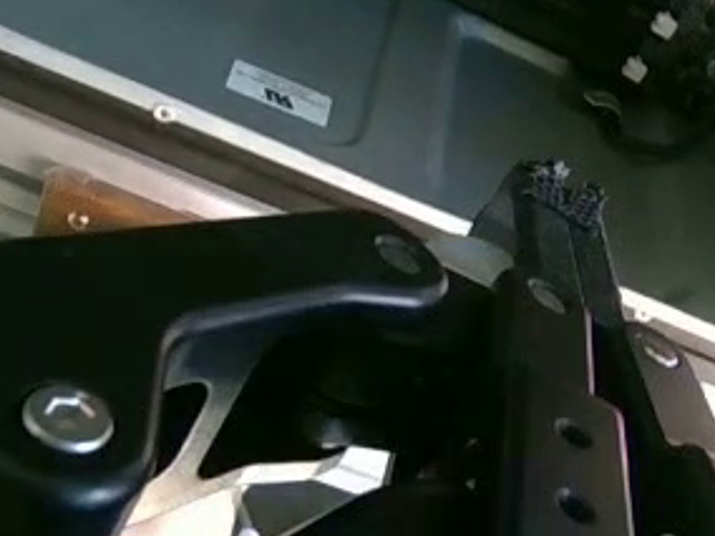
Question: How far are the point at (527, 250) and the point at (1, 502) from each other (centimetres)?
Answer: Just about 8.2 cm.

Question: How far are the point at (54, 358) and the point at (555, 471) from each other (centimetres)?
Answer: Just about 4.3 cm.

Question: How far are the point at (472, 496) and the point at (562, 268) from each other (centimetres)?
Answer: Just about 5.1 cm.

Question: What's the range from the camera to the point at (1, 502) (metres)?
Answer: The camera is 0.072 m from the point at (1, 502).

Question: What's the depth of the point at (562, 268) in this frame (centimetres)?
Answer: Approximately 13.3 cm.

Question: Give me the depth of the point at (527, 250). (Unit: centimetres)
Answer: Depth: 13.5 cm.

